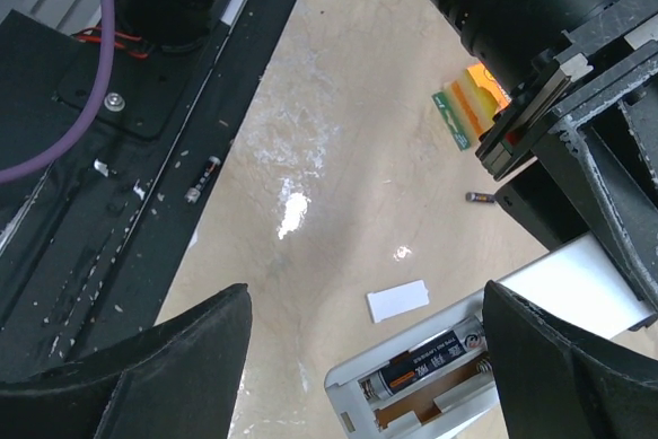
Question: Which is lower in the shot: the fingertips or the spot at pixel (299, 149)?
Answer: the fingertips

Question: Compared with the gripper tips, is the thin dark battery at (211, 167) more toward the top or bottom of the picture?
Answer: top

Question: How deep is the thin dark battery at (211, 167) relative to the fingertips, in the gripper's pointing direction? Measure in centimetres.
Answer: approx. 19.3 centimetres

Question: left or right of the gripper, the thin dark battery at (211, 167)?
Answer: left

